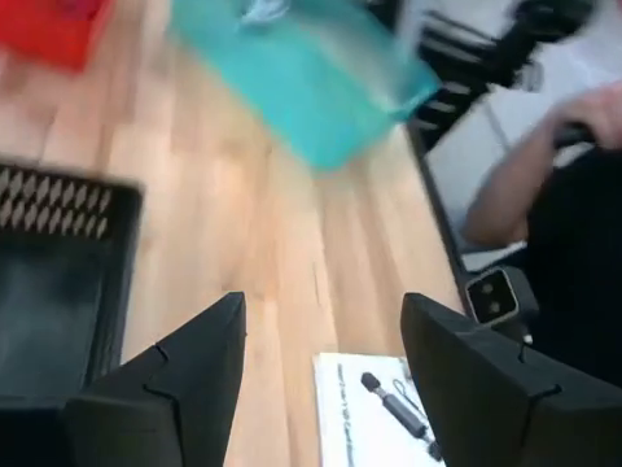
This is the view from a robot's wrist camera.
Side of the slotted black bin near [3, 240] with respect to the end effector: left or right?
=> left
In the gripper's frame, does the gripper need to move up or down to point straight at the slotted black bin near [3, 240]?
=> down
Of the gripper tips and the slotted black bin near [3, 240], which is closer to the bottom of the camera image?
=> the gripper tips
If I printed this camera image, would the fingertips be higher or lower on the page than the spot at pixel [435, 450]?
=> higher
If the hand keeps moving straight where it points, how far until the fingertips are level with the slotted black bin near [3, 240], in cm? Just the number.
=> 14.1
